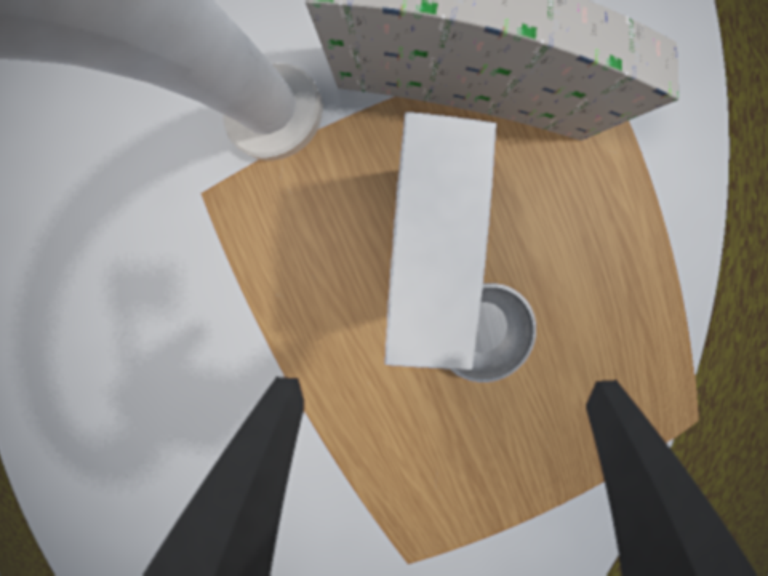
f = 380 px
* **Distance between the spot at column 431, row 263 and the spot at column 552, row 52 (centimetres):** 14.5
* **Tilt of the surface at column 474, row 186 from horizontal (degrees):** 0
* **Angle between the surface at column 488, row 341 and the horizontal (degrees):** 1
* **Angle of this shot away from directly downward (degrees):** 9
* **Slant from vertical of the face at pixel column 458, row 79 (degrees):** 0
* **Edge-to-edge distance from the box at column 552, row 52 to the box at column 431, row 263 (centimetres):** 6.4
